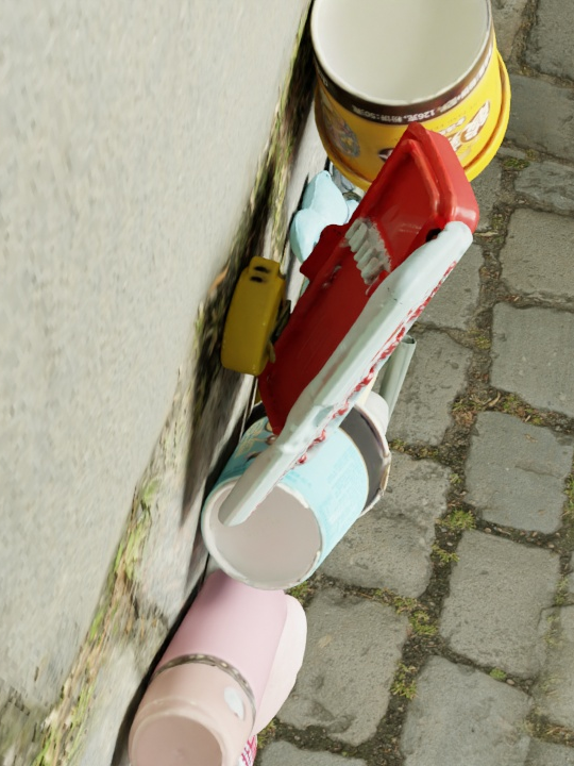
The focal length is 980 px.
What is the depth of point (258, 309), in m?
0.498
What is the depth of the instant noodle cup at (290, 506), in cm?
63.3
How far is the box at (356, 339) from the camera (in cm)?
51.4
